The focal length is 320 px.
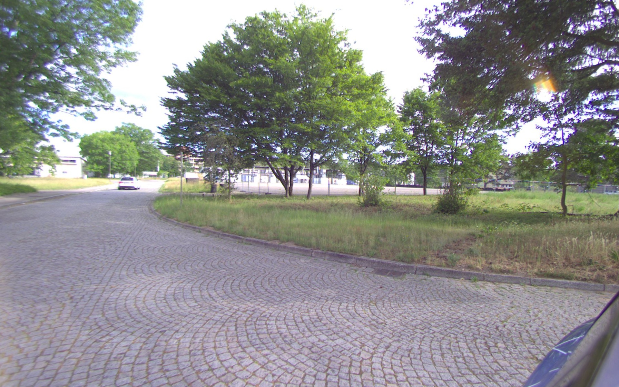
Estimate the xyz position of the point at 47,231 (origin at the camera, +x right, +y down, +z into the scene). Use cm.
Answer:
(-653, 102, 811)

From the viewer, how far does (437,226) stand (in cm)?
931

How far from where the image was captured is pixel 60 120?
80.7ft

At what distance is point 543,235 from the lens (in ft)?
23.6

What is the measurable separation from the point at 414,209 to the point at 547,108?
20.0 ft

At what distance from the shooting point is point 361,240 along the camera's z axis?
737 cm

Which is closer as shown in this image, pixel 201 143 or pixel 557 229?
pixel 557 229

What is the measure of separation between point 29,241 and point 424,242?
8712 mm

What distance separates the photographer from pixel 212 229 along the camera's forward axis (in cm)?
924

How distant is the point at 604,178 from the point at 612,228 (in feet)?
22.0

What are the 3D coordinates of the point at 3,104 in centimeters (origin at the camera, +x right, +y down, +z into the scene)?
(-1696, -463, 1795)

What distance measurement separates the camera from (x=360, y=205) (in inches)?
612

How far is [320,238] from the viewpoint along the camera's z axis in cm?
753

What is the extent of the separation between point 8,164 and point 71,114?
22.6 metres

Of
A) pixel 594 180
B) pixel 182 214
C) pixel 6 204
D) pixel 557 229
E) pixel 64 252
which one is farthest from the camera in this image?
pixel 6 204

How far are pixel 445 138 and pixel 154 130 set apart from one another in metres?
21.9

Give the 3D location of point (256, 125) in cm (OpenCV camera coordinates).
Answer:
(-284, -363, 1877)

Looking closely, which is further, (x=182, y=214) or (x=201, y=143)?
(x=201, y=143)

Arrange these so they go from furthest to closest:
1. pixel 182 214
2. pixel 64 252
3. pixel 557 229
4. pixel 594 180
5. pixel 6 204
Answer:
1. pixel 6 204
2. pixel 594 180
3. pixel 182 214
4. pixel 557 229
5. pixel 64 252

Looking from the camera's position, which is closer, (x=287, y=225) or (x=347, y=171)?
(x=287, y=225)

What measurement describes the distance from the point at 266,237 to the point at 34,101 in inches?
1043

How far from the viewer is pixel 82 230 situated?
27.7 feet

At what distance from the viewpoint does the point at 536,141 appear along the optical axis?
12.8 meters
